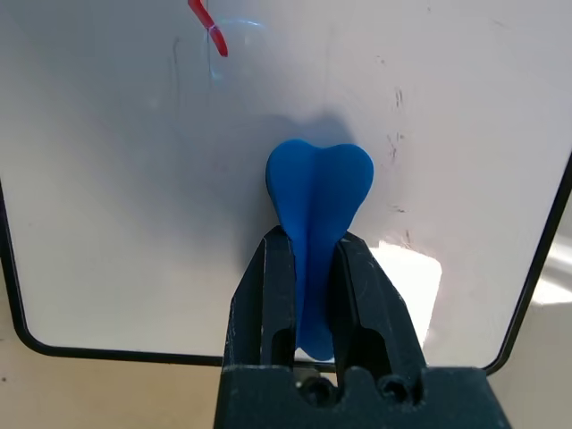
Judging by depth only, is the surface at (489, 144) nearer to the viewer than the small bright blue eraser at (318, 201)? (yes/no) No.
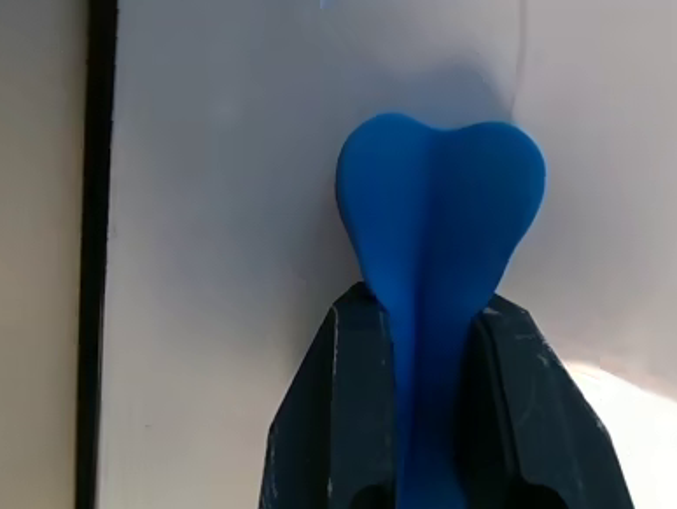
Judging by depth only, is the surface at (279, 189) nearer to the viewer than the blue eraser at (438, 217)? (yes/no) No.
